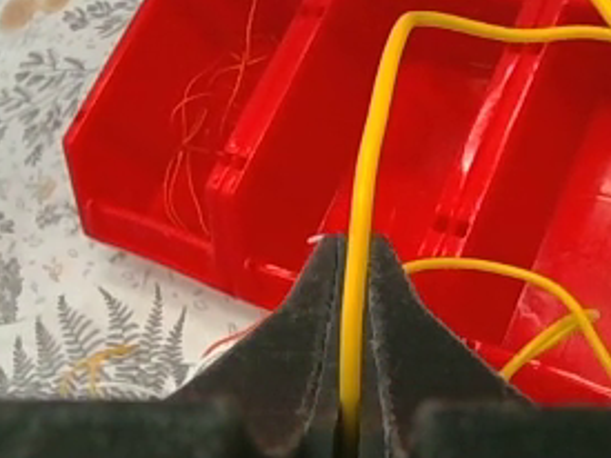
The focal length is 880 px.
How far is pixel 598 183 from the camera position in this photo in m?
0.416

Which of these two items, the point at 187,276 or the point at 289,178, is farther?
the point at 187,276

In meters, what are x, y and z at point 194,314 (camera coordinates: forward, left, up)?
(0.505, 0.062, -0.047)

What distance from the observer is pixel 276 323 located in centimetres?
10.4

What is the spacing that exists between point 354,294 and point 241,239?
1.055 feet

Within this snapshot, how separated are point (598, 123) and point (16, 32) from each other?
471 millimetres

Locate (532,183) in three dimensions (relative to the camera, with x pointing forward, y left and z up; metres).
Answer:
(0.391, -0.103, 0.021)

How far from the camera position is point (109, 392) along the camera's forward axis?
511 mm

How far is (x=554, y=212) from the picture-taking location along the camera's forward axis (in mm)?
420

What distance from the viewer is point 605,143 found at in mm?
422

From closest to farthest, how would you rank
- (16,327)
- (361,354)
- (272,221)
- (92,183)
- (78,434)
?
(78,434) < (361,354) < (272,221) < (92,183) < (16,327)

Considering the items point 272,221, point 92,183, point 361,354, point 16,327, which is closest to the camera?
point 361,354

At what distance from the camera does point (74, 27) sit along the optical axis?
660 millimetres

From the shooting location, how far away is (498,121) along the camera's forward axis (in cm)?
36.8

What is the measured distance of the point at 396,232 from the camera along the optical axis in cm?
45.9

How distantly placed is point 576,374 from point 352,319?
12.01 inches

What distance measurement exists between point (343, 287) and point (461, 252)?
24.3 cm

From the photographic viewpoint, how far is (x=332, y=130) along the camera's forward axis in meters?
0.467

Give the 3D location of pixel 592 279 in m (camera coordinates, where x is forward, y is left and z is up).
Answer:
(0.401, -0.133, -0.023)

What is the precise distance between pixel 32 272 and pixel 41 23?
0.709ft

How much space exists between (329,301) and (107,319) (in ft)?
1.445

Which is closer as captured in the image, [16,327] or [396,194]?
[396,194]

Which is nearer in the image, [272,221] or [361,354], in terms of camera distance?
[361,354]
